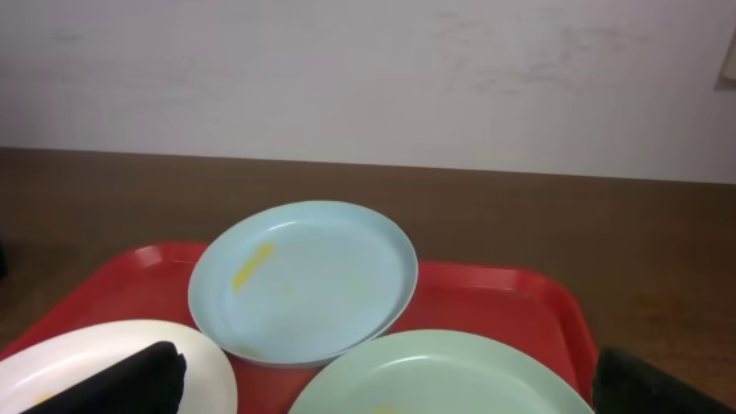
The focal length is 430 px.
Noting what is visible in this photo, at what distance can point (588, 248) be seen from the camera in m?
0.429

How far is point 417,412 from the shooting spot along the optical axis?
26.8 centimetres

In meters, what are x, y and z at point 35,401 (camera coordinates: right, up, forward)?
(-0.218, -0.128, 0.288)

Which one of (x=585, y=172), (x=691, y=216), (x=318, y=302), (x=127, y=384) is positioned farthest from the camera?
(x=585, y=172)

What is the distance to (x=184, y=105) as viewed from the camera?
63.4cm

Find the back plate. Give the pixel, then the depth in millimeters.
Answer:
(302, 279), 379 millimeters

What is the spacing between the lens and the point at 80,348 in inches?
12.15

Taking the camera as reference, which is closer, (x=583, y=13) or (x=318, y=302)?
(x=318, y=302)

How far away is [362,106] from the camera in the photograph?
1.936 ft

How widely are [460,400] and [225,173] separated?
456 millimetres

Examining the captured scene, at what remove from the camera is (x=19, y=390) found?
0.287 m

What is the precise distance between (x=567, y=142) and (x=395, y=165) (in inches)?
9.30

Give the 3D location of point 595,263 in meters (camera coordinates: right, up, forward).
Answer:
(0.220, -0.055, 0.404)

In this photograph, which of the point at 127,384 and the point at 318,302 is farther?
the point at 318,302

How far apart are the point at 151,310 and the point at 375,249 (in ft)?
0.644

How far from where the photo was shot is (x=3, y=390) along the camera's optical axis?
0.284 metres

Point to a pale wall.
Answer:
(389,64)

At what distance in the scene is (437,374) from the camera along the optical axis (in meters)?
0.288

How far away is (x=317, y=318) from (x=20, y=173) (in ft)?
1.792
